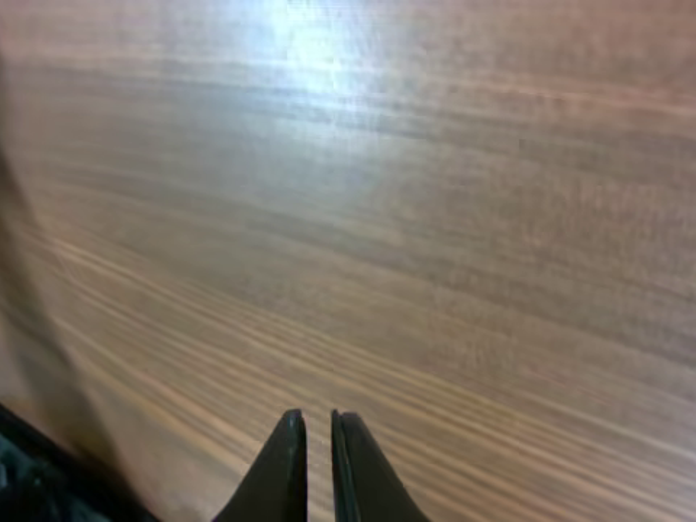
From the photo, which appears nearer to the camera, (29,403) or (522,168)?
(522,168)

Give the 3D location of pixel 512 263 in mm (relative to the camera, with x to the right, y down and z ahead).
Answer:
(72, 1, 209)

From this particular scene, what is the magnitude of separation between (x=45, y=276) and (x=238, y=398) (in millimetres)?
220

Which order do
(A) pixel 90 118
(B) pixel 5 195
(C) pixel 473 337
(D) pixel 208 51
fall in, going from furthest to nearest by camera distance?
(B) pixel 5 195, (A) pixel 90 118, (D) pixel 208 51, (C) pixel 473 337

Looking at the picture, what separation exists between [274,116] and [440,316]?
0.444 feet

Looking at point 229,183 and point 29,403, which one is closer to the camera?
point 229,183

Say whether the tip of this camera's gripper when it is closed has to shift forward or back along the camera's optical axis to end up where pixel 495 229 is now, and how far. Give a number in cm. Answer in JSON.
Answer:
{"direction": "forward", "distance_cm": 11.4}

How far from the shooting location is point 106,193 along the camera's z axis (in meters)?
0.330

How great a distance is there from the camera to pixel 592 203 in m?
0.189

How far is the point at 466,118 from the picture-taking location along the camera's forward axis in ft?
0.672

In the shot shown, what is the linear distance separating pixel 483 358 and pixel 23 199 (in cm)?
38.6

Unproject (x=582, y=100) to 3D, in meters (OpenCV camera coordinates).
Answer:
(0.090, -0.062, 0.183)

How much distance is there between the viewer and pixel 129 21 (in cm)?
28.5

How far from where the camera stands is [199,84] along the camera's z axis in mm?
269

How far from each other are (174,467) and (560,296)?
31.4 cm

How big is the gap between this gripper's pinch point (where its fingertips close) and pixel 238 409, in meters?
0.237

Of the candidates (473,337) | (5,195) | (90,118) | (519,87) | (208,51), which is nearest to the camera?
(519,87)

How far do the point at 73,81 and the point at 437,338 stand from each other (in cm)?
30.3

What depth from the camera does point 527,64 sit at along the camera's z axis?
189mm

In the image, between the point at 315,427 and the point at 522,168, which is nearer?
the point at 522,168

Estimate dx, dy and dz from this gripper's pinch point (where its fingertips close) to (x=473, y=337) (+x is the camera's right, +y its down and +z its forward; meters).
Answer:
(0.063, 0.001, 0.130)

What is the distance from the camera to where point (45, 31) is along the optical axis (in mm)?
325

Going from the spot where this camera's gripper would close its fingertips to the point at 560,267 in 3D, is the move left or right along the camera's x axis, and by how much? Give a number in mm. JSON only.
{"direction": "right", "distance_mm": 93}

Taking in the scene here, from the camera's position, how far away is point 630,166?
0.181m

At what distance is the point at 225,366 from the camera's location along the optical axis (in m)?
0.309

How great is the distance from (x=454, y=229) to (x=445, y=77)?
0.219 feet

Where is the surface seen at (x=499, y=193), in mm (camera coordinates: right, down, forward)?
(65, -29, 205)
